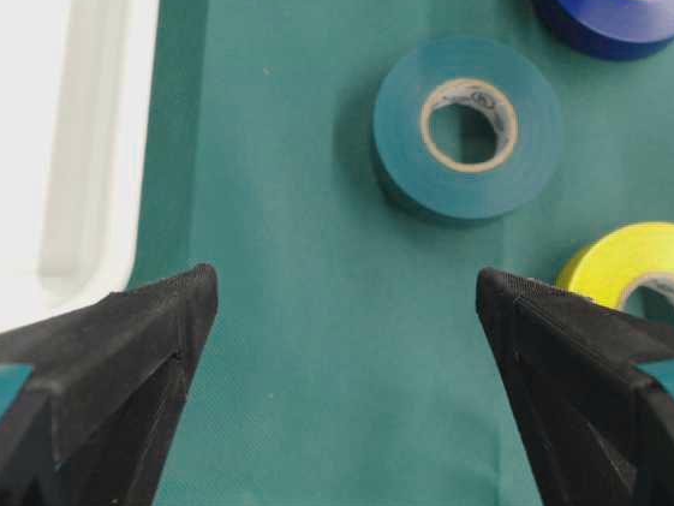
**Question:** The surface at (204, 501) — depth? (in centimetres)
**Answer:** around 26.4cm

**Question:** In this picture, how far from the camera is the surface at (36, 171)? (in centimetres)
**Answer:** around 28.0cm

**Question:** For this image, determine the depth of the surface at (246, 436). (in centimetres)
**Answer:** around 27.0cm

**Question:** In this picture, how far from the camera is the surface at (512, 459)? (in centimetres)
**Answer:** around 27.8cm

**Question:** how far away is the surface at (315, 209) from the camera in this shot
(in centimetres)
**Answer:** around 28.8cm

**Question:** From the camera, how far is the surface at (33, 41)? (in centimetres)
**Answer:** around 28.9cm

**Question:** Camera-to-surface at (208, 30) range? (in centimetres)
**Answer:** around 29.7cm

